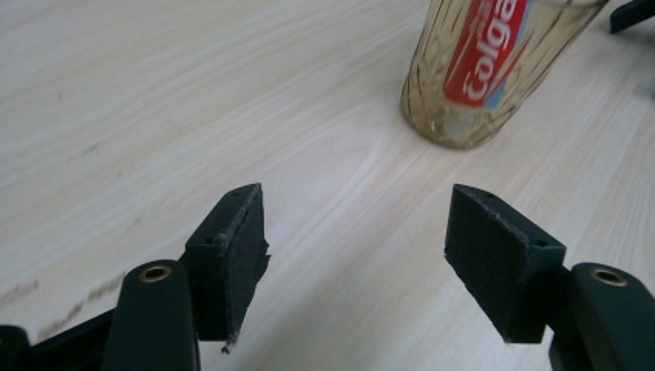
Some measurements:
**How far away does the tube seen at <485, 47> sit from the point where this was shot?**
Measured from the camera, the tube seen at <485, 47> is 17.0 cm away.

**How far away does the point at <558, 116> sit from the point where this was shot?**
Measured from the camera, the point at <558, 116> is 25.7 cm away.

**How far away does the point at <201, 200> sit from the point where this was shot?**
Measured from the camera, the point at <201, 200> is 18.3 cm away.

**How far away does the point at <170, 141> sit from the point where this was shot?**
Measured from the camera, the point at <170, 141> is 20.2 cm away.

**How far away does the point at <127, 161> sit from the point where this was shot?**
Measured from the camera, the point at <127, 161> is 19.1 cm away.

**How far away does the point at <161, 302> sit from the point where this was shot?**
Measured from the camera, the point at <161, 302> is 5.9 cm away.

